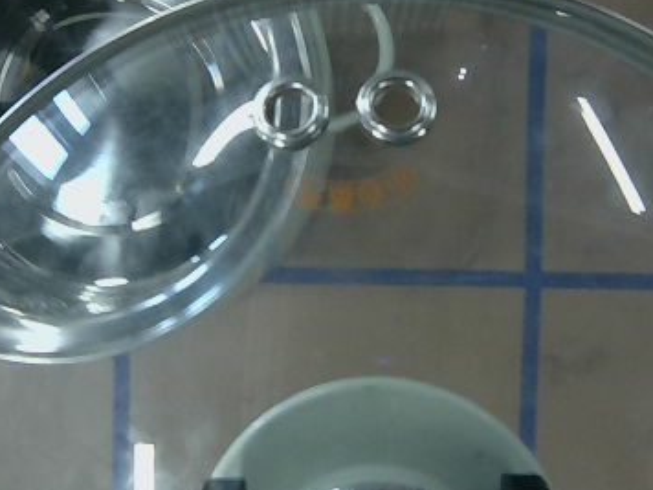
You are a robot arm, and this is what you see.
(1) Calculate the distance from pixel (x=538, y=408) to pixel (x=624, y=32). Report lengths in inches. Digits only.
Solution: 13.3
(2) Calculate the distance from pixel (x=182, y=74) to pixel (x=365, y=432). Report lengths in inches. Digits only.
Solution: 4.1
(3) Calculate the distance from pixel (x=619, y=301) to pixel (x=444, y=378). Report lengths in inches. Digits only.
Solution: 4.2
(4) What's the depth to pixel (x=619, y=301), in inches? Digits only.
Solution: 18.8
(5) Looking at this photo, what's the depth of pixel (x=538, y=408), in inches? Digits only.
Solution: 19.4
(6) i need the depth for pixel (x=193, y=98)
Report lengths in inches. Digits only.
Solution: 8.5
